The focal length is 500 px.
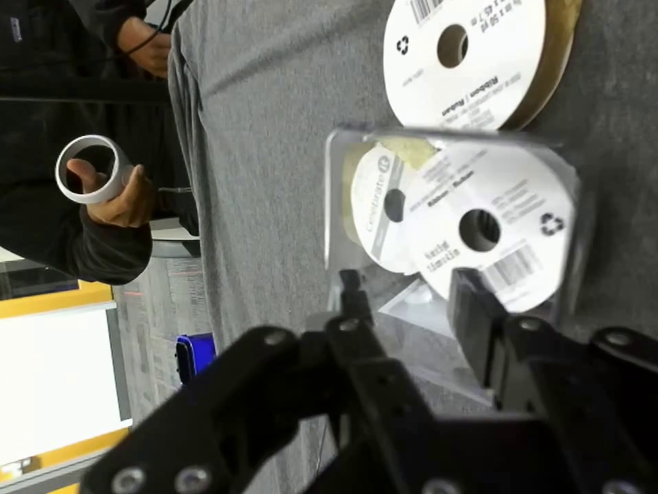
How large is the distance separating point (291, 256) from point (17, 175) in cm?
74.1

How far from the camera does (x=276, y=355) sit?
11.2 centimetres

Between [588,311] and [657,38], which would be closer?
[657,38]

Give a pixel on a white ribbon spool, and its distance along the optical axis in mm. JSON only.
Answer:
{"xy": [491, 219], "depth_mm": 243}

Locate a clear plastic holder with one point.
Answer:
[421,335]

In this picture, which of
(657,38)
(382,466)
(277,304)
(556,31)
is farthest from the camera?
(277,304)

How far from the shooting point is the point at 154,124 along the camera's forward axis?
1044 mm

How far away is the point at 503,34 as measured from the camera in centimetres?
23.4

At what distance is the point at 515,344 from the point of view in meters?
0.120

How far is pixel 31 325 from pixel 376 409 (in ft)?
15.590

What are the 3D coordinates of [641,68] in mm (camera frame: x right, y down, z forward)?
(129, -74, 211)

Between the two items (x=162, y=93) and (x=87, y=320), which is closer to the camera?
(x=162, y=93)

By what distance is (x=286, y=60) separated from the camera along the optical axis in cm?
42.6

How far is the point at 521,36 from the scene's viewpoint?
0.228 metres

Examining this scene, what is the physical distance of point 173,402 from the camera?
96 millimetres

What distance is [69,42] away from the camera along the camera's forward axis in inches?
36.77

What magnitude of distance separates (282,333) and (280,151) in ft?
1.153

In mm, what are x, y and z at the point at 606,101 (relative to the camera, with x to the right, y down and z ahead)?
(122, -64, 224)
